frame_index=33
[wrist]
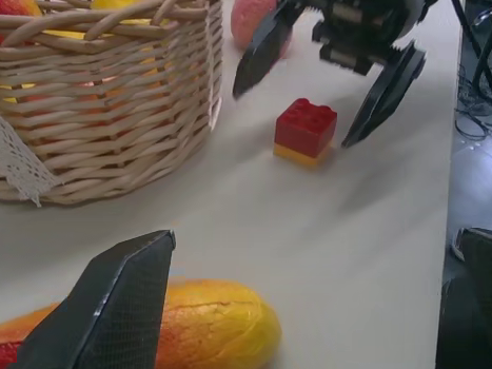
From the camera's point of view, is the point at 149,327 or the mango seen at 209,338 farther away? The mango seen at 209,338.
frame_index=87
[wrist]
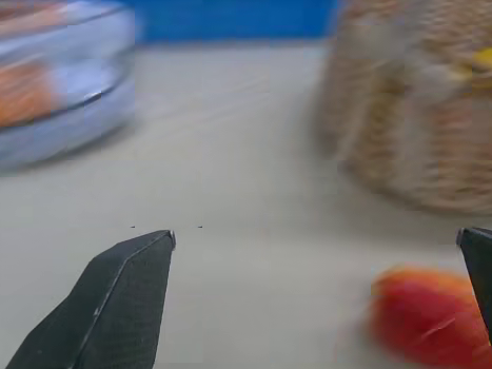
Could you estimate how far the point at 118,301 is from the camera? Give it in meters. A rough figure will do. 0.07 m.
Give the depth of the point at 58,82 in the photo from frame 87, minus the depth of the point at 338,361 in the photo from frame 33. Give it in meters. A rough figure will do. 0.12 m.
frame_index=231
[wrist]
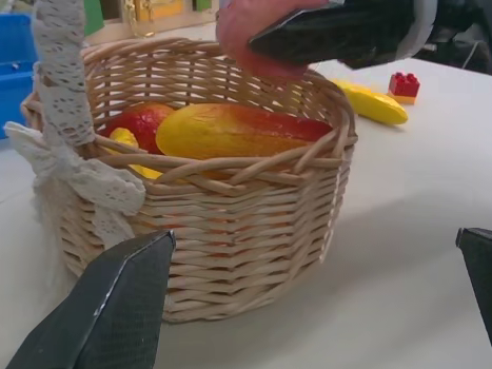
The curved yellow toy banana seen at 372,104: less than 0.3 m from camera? No.
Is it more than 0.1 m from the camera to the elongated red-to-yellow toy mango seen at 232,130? Yes.
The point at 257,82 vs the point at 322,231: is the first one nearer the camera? No.
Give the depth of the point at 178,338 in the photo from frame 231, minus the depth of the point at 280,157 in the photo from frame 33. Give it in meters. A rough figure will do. -0.05 m.
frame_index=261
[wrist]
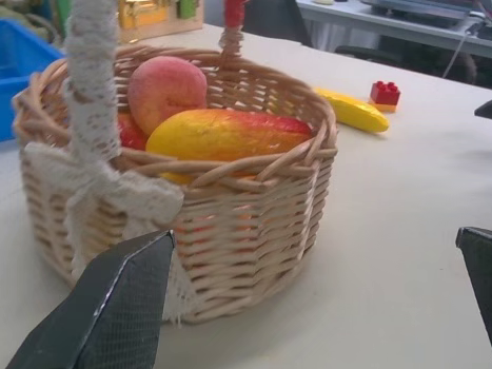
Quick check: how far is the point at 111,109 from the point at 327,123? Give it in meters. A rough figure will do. 0.13 m.
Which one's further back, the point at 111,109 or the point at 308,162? The point at 308,162.
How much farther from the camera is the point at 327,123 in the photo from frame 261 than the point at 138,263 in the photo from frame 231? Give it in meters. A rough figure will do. 0.18 m.
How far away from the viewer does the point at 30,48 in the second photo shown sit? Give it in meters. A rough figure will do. 0.30 m.
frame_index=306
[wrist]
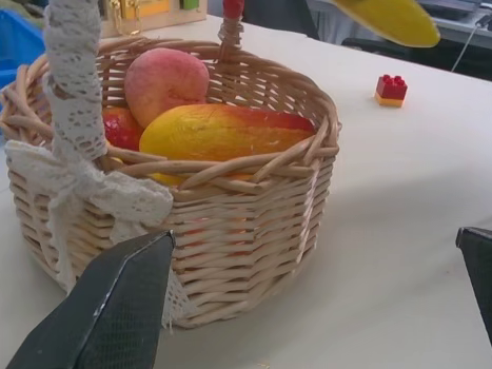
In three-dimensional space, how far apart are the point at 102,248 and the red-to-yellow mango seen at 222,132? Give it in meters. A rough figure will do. 0.10 m.
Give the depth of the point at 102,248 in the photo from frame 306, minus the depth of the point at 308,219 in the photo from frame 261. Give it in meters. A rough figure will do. -0.05 m.
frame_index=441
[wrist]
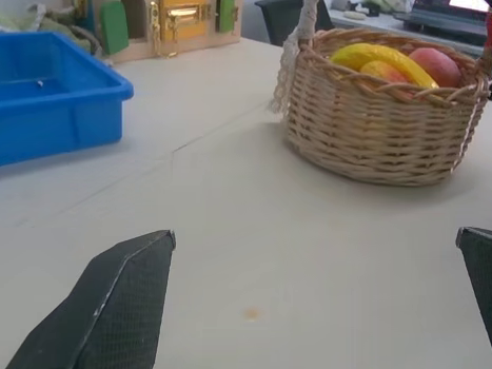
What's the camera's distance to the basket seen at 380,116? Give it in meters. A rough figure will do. 0.36 m.
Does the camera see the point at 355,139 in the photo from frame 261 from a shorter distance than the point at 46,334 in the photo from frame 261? No.
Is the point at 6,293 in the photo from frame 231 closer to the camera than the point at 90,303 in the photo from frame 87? No.
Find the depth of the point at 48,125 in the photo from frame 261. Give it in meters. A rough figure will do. 0.20 m.
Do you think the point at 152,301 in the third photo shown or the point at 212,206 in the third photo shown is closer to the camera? The point at 152,301 in the third photo shown.
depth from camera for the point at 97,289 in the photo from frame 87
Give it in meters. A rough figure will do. 0.07 m.
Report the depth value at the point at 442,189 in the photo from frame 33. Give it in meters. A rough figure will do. 0.27 m.
